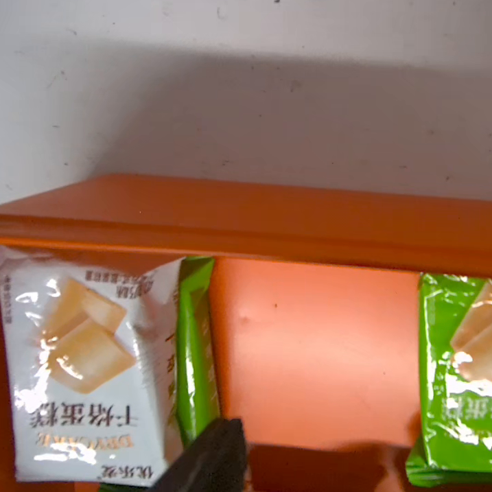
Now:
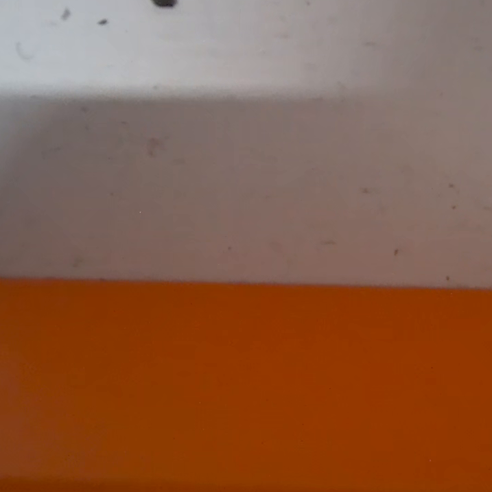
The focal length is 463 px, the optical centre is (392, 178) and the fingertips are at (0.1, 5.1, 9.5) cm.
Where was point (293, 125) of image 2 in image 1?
[389, 82]
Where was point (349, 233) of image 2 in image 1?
[416, 161]
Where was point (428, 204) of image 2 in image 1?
[472, 146]
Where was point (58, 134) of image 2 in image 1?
[232, 71]
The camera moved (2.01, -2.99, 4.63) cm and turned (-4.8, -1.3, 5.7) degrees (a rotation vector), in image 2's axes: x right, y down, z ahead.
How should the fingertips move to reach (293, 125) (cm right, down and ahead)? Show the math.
In image 1: (389, 82)
Lens distortion: small
Corrected for the turn = (389, 82) rotated by (4.8, 1.3, -5.7) degrees = (388, 41)
Parallax in x = 388 - 293 = 95 px
Pixels from centre = 388 - 392 = -4 px
Depth = (focal length * move right - pixels from centre * move ahead) / parallax = (463 * 2.01 - (-4) * 4.63) / 95 = (930.63 - (-18.52)) / 95 = 949.15 / 95 = 10.0 cm
Right of the camera = (x - centre x) * depth / focal length = (293 - 392) * 10.0 / 463 = -2.1 cm
Down from the camera = (y - centre y) * depth / focal length = (125 - 178) * 10.0 / 463 = -1.1 cm
Offset = (right, down, depth) - fingertips = (-2.1, -1.1, 10.0) - (0.1, 5.1, 9.5) = (-2.2, -6.2, 0.5) cm
If I closed now, would that point be between the fingertips? no
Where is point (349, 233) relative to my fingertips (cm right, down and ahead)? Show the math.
In image 1: (416, 161)
Lens distortion: small
Corrected for the turn = (416, 161) rotated by (4.8, 1.3, -5.7) degrees = (423, 119)
Parallax in y = 119 - 233 = -114 px
Pixels from centre = 119 - 178 = -59 px
Depth = (focal length * move down - pixels from centre * move ahead) / parallax = (463 * (-2.99) - (-59) * 4.63) / (-114) = (-1384.37 - (-273.17)) / (-114) = -1111.2 / (-114) = 9.7 cm
Right of the camera = (x - centre x) * depth / focal length = (349 - 392) * 9.7 / 463 = -0.9 cm
Down from the camera = (y - centre y) * depth / focal length = (233 - 178) * 9.7 / 463 = 1.2 cm
Offset = (right, down, depth) - fingertips = (-0.9, 1.2, 9.7) - (0.1, 5.1, 9.5) = (-1.0, -3.9, 0.2) cm
If I closed now, would that point be between the fingertips? no
